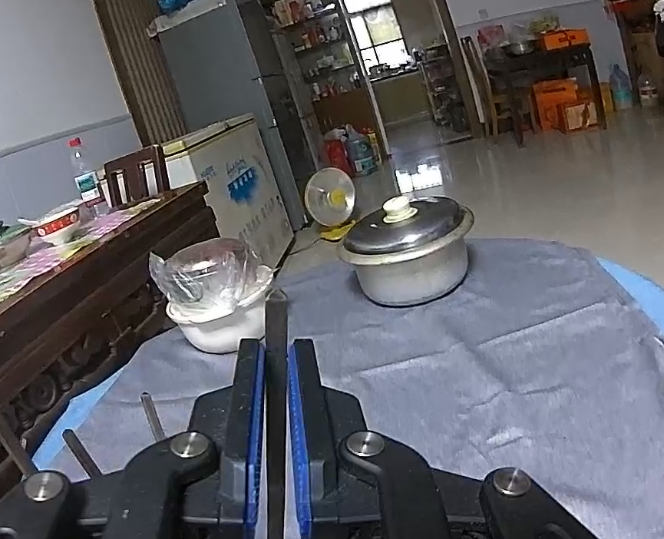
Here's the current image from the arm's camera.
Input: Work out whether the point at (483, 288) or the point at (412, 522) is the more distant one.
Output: The point at (483, 288)
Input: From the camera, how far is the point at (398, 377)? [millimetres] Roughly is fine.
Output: 560 millimeters
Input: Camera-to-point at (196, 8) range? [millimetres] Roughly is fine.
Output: 2769 millimeters
